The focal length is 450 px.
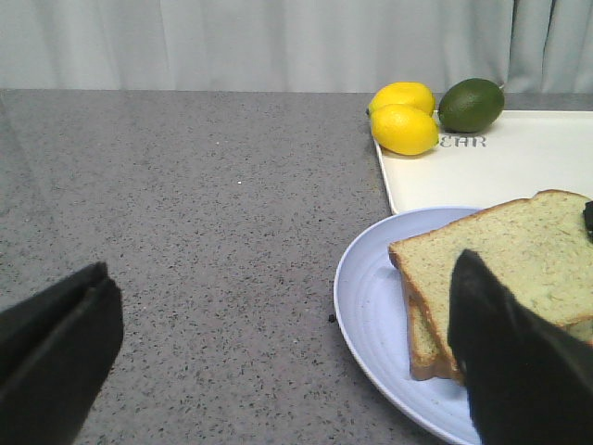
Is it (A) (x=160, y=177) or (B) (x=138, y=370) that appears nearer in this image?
(B) (x=138, y=370)

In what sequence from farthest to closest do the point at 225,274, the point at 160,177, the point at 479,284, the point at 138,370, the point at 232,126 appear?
the point at 232,126
the point at 160,177
the point at 225,274
the point at 138,370
the point at 479,284

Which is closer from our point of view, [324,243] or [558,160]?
[324,243]

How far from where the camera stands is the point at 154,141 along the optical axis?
0.585 metres

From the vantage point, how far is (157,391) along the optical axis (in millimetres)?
291

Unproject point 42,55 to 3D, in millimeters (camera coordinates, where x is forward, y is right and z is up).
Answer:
(701, -391, 225)

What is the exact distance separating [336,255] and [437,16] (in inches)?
17.23

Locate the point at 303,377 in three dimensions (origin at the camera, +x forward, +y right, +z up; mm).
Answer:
(298, 4, -115)

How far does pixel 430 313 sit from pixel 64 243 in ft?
1.054

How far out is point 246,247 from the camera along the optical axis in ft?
1.342

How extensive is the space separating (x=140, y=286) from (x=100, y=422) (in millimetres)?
115

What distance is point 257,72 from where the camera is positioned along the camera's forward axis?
2.330ft

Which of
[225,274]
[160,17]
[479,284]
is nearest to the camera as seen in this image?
[479,284]

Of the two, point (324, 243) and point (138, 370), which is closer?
point (138, 370)

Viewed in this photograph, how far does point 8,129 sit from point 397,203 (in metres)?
0.523

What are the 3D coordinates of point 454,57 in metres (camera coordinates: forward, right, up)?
(0.696, 0.239, 0.219)

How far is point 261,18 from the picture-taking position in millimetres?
662

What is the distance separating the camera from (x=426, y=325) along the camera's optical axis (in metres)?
0.301

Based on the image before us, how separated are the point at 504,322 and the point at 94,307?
74 millimetres

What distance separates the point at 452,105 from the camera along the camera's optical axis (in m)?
0.563

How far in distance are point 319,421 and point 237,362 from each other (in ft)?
0.222

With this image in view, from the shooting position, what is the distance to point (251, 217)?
446mm

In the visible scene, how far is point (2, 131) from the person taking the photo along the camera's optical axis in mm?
611
